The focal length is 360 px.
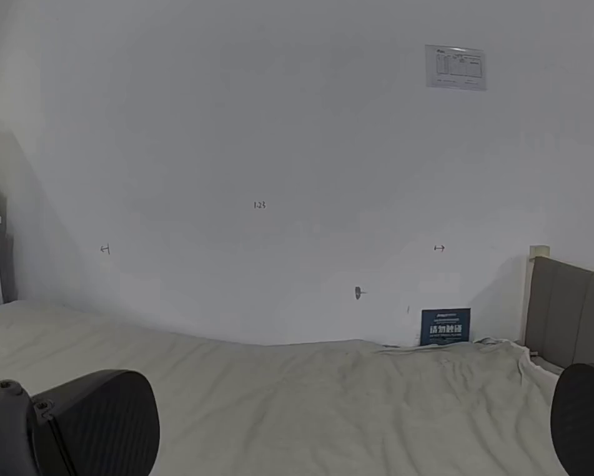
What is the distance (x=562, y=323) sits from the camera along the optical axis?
764 mm

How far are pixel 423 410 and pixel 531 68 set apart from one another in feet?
3.936

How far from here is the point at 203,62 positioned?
117.5 centimetres

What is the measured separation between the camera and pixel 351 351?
1.094m

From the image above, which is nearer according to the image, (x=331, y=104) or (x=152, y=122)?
(x=331, y=104)

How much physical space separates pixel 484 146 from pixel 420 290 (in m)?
0.545

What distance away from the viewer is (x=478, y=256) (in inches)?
43.53

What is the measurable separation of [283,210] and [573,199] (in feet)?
3.502

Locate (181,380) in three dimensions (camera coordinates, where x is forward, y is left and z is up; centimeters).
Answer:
(87.8, 31.3, -37.7)

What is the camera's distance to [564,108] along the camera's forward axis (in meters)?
0.993

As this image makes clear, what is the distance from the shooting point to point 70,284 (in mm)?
1355

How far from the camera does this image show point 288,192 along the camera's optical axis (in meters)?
1.177

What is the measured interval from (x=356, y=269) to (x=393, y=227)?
0.610 ft

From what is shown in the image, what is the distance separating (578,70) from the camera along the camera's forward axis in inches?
37.86

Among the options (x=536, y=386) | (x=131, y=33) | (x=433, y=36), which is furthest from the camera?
(x=131, y=33)

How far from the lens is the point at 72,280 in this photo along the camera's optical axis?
4.432 feet

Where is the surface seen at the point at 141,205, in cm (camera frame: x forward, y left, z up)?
(126.4, 58.7, 10.7)

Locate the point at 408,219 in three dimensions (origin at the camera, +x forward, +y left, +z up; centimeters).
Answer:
(113.0, -36.8, 5.7)

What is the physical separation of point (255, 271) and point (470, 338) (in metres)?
0.789

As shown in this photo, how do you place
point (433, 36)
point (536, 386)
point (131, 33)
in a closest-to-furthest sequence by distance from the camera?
point (536, 386) < point (433, 36) < point (131, 33)

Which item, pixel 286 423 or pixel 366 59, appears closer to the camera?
pixel 286 423

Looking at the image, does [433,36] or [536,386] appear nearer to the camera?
[536,386]

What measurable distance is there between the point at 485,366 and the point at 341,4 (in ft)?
4.230
